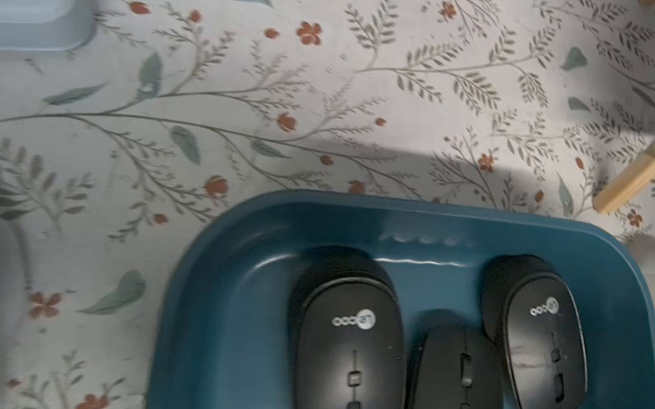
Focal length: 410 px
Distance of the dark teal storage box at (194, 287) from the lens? 0.187 metres.
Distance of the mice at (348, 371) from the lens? 0.206 metres.
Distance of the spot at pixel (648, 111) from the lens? 0.314 metres.
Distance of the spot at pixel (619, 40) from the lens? 0.327 metres.
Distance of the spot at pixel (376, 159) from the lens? 0.266 metres.
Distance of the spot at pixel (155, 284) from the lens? 0.234 metres.
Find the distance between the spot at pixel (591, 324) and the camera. 0.235 metres.
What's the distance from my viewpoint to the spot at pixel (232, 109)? 0.260 metres.
